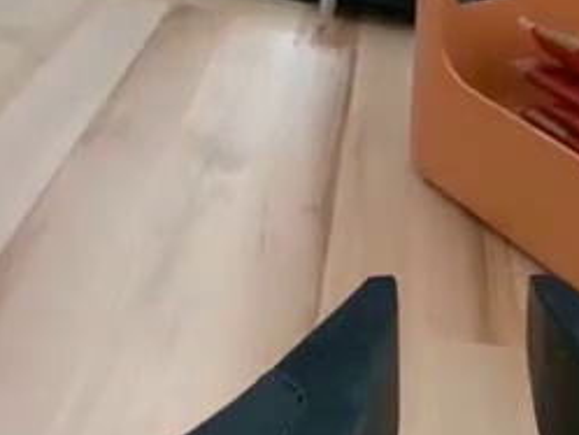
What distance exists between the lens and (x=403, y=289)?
0.350 metres

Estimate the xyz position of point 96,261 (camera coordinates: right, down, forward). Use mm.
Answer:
(-82, 19, 346)

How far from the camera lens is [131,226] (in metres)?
0.366

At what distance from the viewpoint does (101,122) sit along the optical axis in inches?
17.01

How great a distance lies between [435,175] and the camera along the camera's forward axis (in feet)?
1.324

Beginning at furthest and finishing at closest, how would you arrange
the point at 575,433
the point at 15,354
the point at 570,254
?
the point at 570,254 > the point at 15,354 > the point at 575,433

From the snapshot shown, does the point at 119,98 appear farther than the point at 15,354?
Yes

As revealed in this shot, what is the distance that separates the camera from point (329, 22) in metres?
0.568

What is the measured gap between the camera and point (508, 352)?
326 mm

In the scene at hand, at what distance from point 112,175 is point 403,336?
0.557ft

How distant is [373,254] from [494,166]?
74mm

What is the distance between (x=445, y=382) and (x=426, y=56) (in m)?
0.168

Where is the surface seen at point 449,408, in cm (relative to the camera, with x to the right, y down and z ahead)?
(6.5, 7.6, 30.1)

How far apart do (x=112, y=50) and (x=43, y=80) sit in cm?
5.7

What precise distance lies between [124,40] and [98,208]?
0.573 feet

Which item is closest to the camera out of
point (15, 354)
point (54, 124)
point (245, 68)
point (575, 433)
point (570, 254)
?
point (575, 433)

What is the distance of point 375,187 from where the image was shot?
409mm

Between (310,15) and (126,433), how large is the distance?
1.240ft

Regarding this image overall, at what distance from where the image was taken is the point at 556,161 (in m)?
0.323

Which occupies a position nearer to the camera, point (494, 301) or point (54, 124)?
point (494, 301)

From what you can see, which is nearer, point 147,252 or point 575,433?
point 575,433

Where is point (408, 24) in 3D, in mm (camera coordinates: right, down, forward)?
(95, -153, 582)

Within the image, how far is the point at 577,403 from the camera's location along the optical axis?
0.081m
